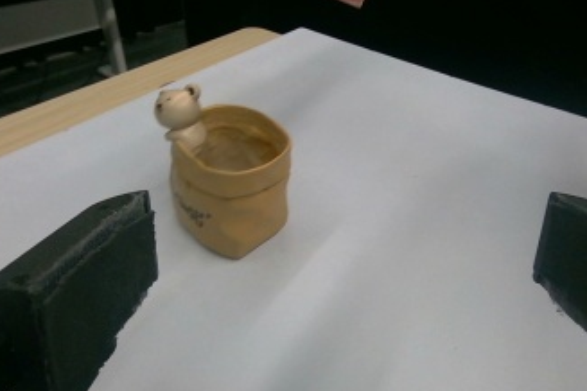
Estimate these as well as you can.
Am I right that the tan bag is wider than 100 mm?
Options: Yes | No
No

Depth to the little figurine, please.
Options: 226 mm | 376 mm | 626 mm
226 mm

